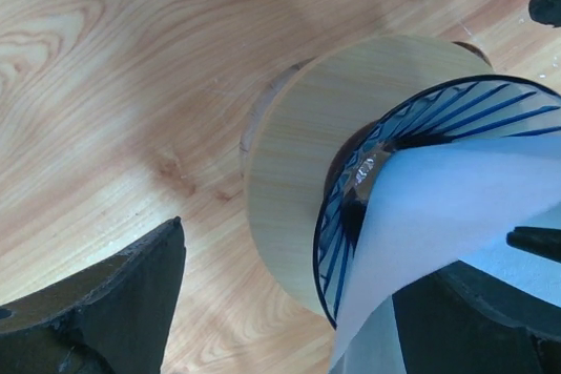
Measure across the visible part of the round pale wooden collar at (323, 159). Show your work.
Actual size ≈ 9.8 cm
Endpoints: (259, 252), (410, 36)
Size in the image = √((410 − 259)² + (252 − 36)²) = 264 px
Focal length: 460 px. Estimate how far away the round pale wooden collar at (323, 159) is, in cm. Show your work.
Depth = focal length × actual size ÷ size in the image = 460 × 9.8 ÷ 264 = 17.1 cm
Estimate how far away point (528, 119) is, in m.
0.13
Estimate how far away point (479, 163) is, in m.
0.13
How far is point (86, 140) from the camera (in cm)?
25.3
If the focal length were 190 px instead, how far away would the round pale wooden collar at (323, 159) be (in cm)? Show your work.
Depth = focal length × actual size ÷ size in the image = 190 × 9.8 ÷ 264 = 7.1 cm
